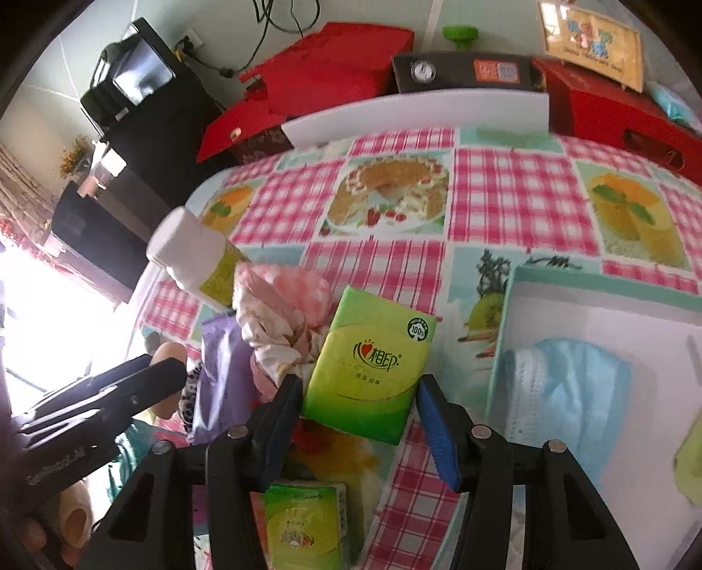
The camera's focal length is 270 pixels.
Which is more close to camera, the spot at pixel column 199, row 310 or the spot at pixel column 421, row 438?
the spot at pixel column 421, row 438

Which is more close to camera, the spot at pixel column 383, row 536 or the spot at pixel column 198, row 379?
the spot at pixel column 383, row 536

please estimate depth for the spot at pixel column 276, row 521
I need it in meters.
0.100 m

Roughly how far is the spot at pixel column 383, row 393 from the spot at pixel column 360, row 520 in the actual scene, in meters?
0.087 m

In this picture, how far from the camera is the spot at pixel column 383, row 393, in meters?
0.103 m

Can you tell how far the spot at pixel column 360, row 520 is from the camera, in meters?
0.107 m

Find the distance between the spot at pixel column 383, row 536 and the spot at pixel column 421, row 438. I need it in meters.
0.064 m

